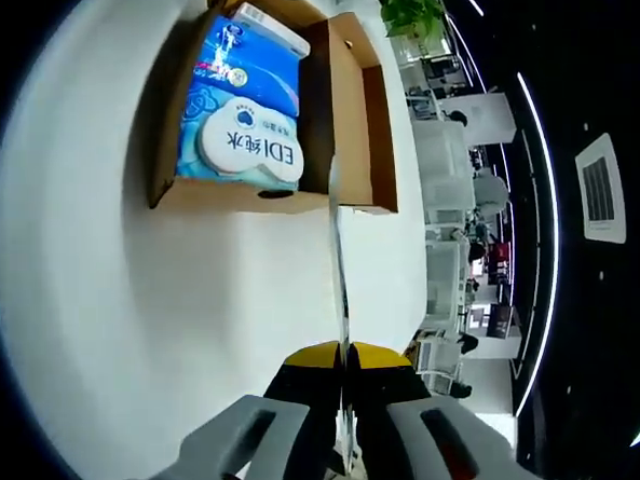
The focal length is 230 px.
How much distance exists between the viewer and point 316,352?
0.297 ft

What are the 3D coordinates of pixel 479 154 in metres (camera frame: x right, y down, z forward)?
(3.494, -1.911, 3.907)

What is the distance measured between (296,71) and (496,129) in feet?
18.134

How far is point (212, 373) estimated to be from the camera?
7.37 inches

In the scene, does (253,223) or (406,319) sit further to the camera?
(406,319)

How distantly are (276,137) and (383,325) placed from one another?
0.476 m

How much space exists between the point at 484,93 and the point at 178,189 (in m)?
6.145

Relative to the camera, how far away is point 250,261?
0.797 ft

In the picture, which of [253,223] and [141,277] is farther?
[253,223]

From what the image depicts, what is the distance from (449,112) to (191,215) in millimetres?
5705

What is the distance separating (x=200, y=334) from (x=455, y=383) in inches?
132.33

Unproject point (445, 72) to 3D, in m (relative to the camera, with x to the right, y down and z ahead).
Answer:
(3.026, -4.213, 3.923)

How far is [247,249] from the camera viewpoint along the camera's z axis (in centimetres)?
24.0

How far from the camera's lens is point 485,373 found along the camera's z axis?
10.820 feet

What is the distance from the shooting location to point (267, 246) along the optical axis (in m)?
0.262

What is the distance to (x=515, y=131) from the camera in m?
3.178

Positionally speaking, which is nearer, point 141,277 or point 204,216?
point 141,277

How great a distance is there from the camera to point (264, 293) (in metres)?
0.254

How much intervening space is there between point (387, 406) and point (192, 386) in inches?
8.20

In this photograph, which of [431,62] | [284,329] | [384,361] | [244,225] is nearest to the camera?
[384,361]

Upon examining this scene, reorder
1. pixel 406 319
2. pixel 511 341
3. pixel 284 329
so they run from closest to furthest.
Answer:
pixel 284 329
pixel 406 319
pixel 511 341

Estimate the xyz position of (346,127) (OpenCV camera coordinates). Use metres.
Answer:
(0.032, -0.141, 0.262)

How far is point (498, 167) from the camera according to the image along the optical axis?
367.8 centimetres
